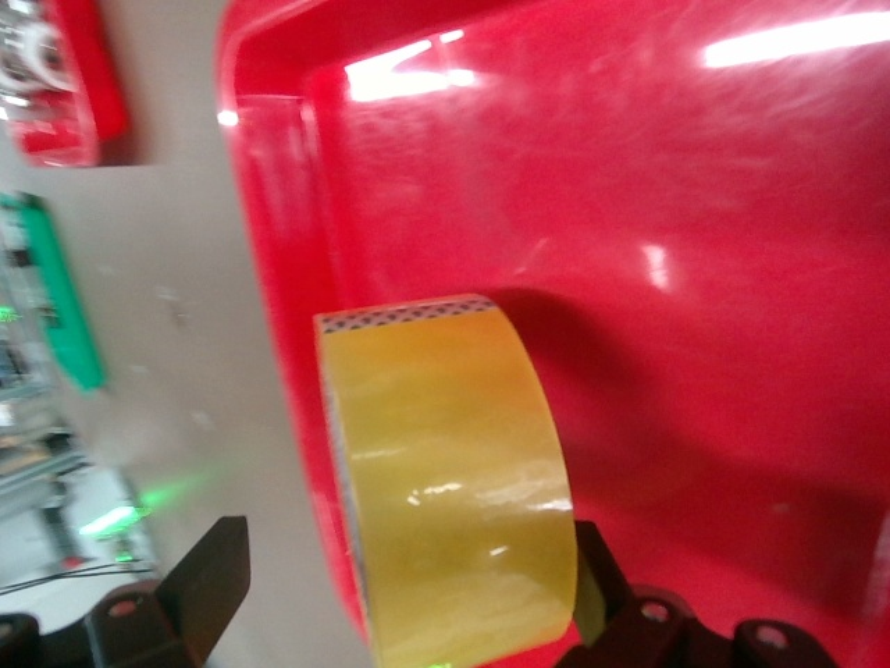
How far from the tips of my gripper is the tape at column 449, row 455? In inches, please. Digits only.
2.4
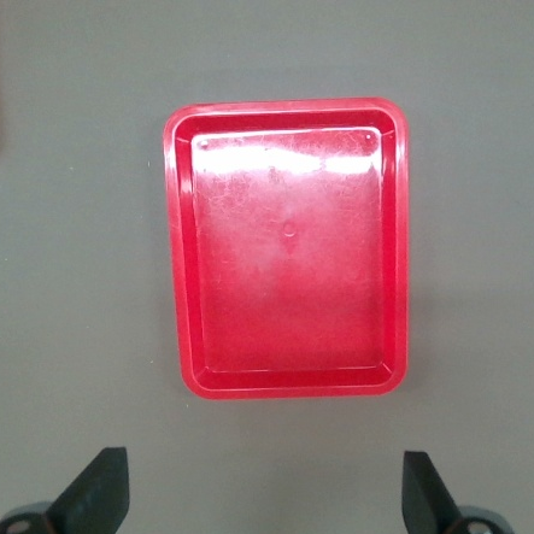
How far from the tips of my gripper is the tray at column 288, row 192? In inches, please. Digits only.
16.2
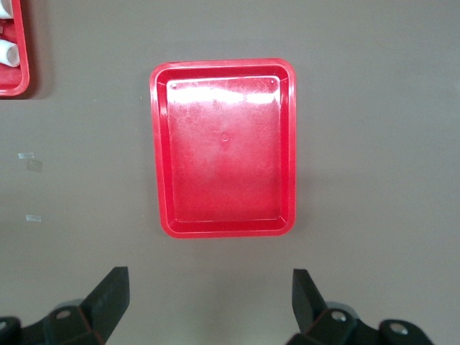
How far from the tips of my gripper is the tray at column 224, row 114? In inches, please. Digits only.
16.2
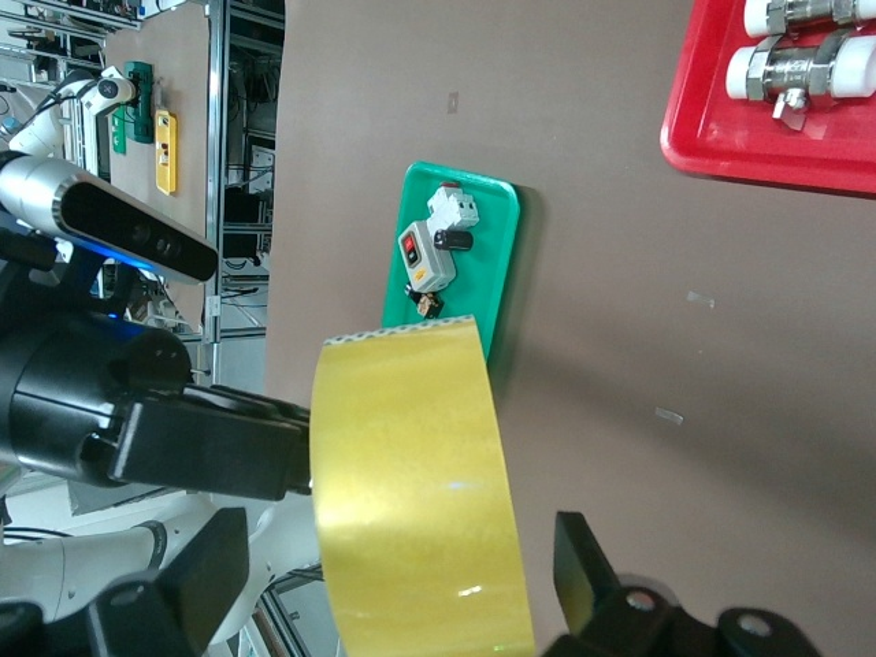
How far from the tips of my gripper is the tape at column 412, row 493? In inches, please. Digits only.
1.3
